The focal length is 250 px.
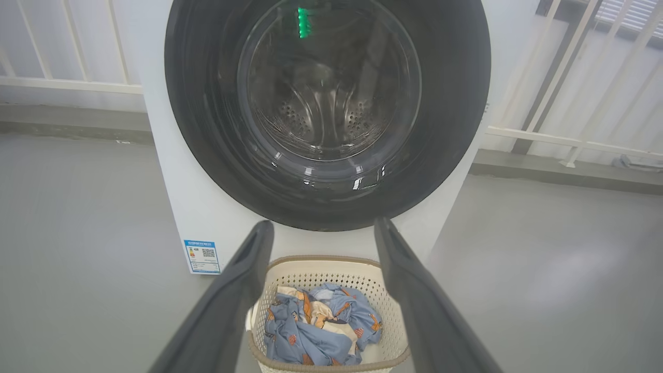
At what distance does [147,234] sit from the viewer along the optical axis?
0.687 metres

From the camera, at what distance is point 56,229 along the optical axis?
2.147ft

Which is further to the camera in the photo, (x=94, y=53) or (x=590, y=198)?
(x=590, y=198)

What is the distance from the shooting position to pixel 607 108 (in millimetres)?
1154

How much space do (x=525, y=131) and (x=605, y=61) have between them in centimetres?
43.1

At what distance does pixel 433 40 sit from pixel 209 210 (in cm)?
46.4

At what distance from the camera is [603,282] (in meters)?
0.711

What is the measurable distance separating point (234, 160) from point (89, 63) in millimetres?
1080

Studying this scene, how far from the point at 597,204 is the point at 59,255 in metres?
1.937

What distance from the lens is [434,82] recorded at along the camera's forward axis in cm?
36.7

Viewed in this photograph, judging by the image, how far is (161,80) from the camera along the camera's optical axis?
1.181ft

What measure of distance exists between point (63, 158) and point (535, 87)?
6.687 ft

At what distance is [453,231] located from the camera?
0.851 meters

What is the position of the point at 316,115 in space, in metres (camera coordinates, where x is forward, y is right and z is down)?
(0.457, -0.025, -0.113)

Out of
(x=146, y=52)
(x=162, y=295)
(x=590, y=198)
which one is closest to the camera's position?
(x=146, y=52)

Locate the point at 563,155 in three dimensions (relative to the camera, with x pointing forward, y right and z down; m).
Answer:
(1.362, 1.264, -0.128)

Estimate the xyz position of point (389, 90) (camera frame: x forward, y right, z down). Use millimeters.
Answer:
(414, 94, -142)

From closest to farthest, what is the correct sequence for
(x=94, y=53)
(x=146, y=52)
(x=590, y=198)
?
(x=146, y=52) < (x=94, y=53) < (x=590, y=198)

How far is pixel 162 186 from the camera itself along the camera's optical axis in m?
0.878

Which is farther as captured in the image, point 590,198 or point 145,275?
point 590,198

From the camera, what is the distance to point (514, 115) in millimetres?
1265

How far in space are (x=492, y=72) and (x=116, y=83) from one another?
1.323 metres
